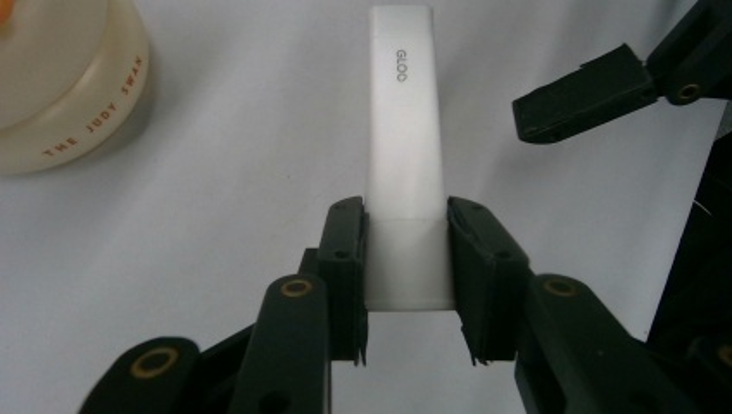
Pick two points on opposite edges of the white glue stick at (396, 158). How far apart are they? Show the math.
Physical size ≈ 1.7 cm
Endpoints: (370, 160), (440, 156)
Apparent size = √((440 − 370)² + (160 − 156)²) = 70 px
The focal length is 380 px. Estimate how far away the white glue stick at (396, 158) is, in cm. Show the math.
Depth = focal length × physical size ÷ apparent size = 380 × 1.7 ÷ 70 = 9.2 cm
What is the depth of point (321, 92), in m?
0.184
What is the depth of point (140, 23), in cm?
16.5
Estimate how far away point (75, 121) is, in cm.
14.1
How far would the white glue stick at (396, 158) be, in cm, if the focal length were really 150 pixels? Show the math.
Depth = focal length × physical size ÷ apparent size = 150 × 1.7 ÷ 70 = 3.6 cm
